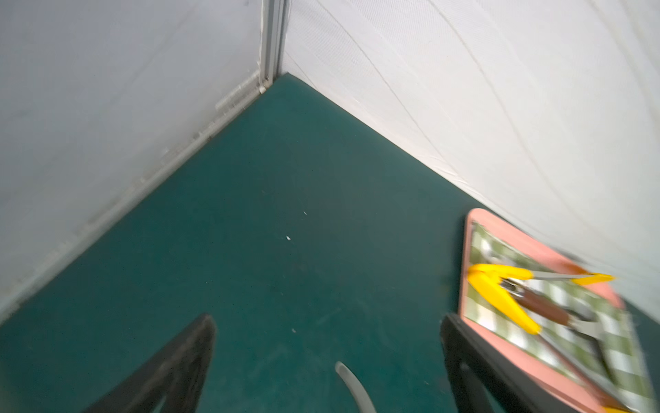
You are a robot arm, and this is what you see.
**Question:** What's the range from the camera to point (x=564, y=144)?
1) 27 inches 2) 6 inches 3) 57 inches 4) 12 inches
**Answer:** 4)

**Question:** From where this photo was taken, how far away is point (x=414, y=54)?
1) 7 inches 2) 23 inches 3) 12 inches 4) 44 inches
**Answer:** 3)

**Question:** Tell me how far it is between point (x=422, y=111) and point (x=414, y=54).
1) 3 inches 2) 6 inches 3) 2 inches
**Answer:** 1)

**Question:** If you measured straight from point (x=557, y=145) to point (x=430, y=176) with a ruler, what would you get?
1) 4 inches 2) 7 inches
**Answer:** 2)

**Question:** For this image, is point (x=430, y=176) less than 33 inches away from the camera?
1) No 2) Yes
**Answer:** 2)

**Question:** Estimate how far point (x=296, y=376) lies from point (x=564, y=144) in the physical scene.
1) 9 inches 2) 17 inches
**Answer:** 2)

